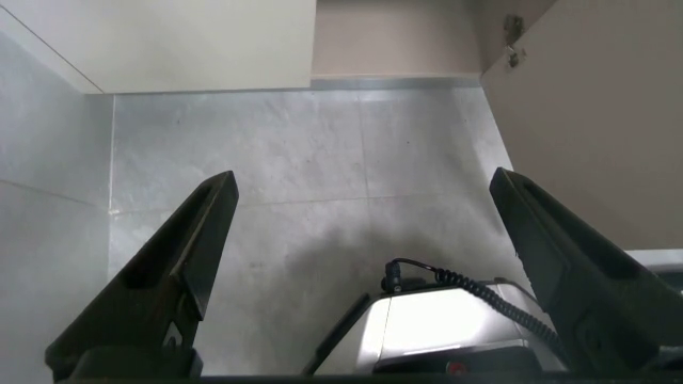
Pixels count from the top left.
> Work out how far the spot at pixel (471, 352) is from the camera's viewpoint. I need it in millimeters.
520 mm.
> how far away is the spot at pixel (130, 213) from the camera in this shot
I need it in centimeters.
70.6 cm.
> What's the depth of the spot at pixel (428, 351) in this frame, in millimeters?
511 mm.
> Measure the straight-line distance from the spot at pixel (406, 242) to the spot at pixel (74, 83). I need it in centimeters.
69.3 cm.
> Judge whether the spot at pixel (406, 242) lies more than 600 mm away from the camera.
Yes.
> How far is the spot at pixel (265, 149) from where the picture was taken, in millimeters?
765 mm.
